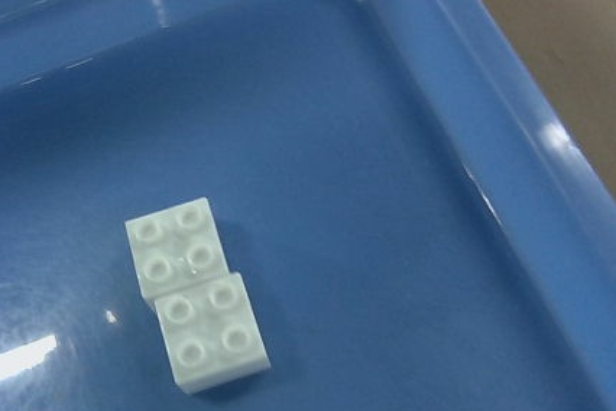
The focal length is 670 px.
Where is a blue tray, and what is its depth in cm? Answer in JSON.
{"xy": [289, 58], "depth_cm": 29.1}
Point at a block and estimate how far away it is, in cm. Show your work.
Position in the image: (214, 348)
Edge pixels: (194, 285), (225, 380)
Size in the image = sqrt((225 - 194)^2 + (380 - 285)^2) = 100 px
True size: about 3.4 cm
Depth = focal length * true size / size in the image = 670 * 3.4 / 100 = 22.8 cm
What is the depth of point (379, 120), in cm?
27.3
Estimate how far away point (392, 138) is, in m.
0.269
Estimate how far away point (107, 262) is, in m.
0.266
